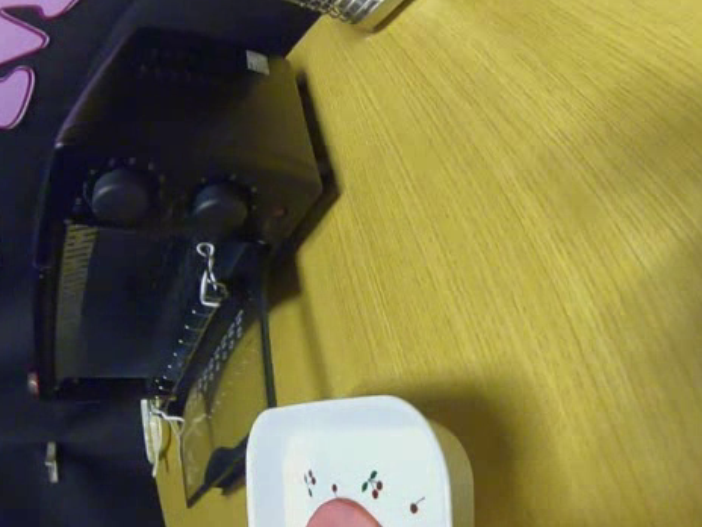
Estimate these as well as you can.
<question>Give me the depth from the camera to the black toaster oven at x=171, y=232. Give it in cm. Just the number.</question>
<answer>31.4</answer>
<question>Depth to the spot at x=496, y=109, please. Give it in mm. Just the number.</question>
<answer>231</answer>
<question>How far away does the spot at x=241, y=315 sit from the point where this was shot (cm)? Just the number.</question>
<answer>38.2</answer>
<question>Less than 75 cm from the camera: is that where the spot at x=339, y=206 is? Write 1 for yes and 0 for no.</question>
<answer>1</answer>
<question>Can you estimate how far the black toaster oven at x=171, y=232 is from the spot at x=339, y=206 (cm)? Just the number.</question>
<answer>11.1</answer>
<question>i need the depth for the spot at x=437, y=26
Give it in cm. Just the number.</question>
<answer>29.3</answer>
